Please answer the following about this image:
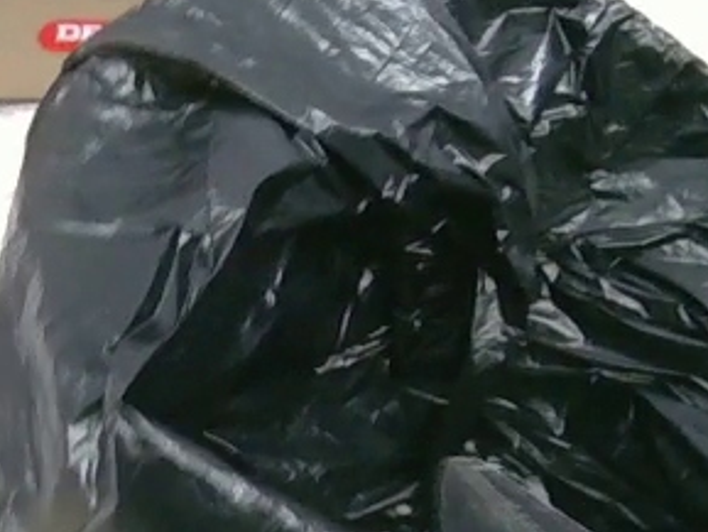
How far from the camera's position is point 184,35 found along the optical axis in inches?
9.39

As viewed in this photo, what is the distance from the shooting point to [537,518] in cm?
11.5

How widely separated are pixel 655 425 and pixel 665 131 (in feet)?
0.31

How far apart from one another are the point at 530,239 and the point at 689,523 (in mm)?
96

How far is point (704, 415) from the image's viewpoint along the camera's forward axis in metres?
0.29

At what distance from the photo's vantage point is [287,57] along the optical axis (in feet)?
0.83

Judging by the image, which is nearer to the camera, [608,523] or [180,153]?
[180,153]

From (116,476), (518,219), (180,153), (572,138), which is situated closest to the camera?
(116,476)

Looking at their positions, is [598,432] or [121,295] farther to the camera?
[598,432]

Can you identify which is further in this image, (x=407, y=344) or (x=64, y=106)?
(x=407, y=344)

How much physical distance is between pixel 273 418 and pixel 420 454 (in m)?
0.06

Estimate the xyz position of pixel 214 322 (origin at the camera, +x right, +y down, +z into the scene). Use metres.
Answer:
(-0.029, 0.012, 0.199)

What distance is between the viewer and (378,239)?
287 mm

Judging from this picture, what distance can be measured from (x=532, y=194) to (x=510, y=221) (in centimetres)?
1.6

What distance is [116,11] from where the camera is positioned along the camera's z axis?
1.622 ft

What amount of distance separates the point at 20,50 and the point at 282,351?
297mm

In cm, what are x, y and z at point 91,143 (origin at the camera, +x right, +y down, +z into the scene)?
(-5.8, -2.7, 21.2)

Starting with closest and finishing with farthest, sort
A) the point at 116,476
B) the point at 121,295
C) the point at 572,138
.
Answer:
the point at 116,476, the point at 121,295, the point at 572,138

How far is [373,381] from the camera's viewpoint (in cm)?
32.5

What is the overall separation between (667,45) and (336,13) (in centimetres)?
11.2

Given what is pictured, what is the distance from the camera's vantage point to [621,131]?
32.7 centimetres

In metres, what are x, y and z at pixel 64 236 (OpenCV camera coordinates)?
(-0.058, -0.006, 0.189)

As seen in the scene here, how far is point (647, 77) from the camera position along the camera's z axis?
322mm
